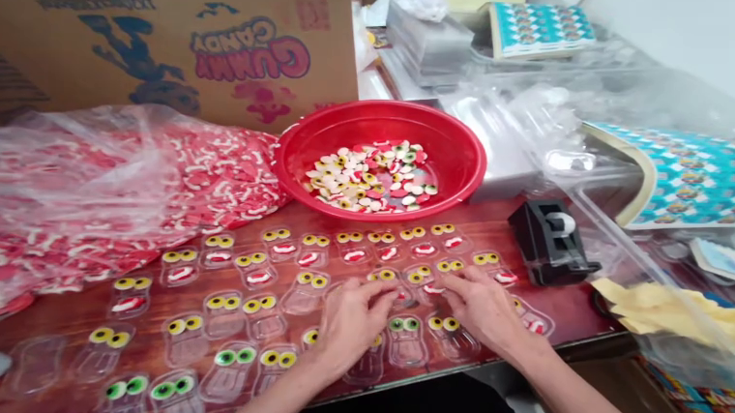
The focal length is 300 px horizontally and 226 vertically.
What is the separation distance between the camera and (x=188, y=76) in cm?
53.5

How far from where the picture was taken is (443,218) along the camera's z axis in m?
0.493

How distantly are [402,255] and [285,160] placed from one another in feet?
0.821

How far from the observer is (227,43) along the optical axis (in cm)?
49.7

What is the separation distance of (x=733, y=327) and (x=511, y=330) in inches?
9.72

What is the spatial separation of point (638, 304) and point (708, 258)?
0.165 metres

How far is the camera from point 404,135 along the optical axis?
587mm

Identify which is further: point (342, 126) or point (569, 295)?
point (342, 126)

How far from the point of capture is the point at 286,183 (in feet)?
1.455

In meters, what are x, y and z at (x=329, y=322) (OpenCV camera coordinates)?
(-0.038, 0.158, 0.299)

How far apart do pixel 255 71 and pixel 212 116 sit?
0.448 feet

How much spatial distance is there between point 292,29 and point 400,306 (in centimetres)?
54.0

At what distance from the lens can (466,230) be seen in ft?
1.542

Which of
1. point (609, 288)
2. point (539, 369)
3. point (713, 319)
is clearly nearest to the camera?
point (539, 369)

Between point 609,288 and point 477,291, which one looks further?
point 609,288

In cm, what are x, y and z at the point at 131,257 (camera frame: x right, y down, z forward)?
(-31.6, 9.4, 42.7)

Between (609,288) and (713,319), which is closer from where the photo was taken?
(713,319)

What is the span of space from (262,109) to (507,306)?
0.575 m

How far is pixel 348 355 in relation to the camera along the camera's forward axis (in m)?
0.268

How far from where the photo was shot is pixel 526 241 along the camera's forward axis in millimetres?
417

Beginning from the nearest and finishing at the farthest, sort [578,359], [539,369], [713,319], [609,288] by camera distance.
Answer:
1. [539,369]
2. [713,319]
3. [609,288]
4. [578,359]

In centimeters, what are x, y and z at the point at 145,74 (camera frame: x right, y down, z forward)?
(-33.0, -25.8, 52.0)

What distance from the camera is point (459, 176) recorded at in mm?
490
